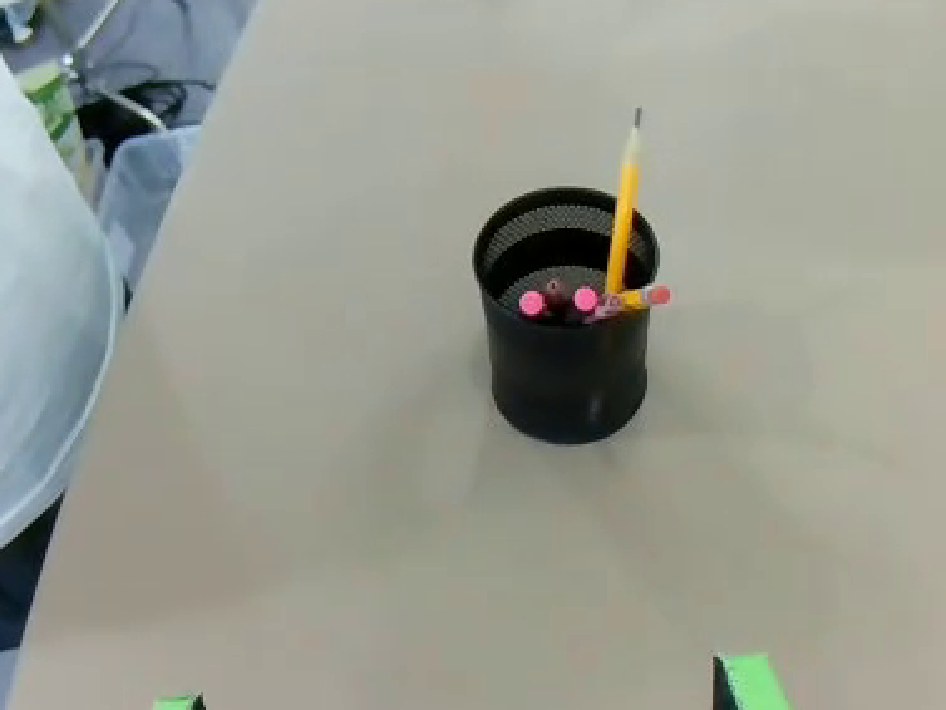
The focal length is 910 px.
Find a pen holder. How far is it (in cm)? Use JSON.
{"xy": [565, 377], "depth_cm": 40.9}
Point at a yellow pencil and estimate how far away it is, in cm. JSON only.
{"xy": [623, 229], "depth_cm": 37.6}
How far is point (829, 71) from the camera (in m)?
0.579
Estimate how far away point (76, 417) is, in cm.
60.7
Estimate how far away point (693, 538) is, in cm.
42.7
